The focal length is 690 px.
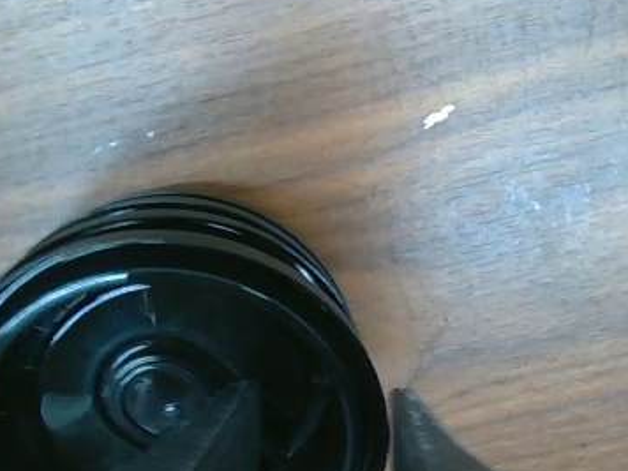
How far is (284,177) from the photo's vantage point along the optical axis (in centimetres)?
18.2

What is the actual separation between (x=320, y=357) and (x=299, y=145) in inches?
2.50

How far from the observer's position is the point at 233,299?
5.48 inches

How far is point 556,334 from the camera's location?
192mm

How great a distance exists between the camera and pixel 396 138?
0.179 m

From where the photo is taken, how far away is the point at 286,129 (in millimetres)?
179

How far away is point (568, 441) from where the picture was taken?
0.202 meters

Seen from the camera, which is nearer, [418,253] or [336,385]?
[336,385]

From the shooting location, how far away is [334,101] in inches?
6.96

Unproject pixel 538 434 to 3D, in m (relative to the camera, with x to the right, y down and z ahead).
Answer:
(0.068, 0.061, 0.201)

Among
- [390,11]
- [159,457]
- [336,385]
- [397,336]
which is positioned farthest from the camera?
[397,336]

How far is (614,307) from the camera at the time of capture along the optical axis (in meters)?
0.190

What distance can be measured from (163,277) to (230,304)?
15 mm

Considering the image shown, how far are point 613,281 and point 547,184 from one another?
0.035 m

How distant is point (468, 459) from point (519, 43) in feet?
0.367

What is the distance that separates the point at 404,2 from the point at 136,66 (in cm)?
6.8

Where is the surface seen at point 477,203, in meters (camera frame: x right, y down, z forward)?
(0.044, -0.008, 0.183)

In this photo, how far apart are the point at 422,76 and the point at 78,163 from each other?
9.1cm

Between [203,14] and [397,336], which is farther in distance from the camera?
[397,336]

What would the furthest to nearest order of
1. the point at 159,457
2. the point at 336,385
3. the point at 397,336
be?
the point at 397,336
the point at 336,385
the point at 159,457

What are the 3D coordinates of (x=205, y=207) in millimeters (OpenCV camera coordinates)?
(-26, -7, 168)

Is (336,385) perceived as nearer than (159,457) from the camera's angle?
No

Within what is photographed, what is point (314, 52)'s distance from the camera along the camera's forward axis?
6.84 inches
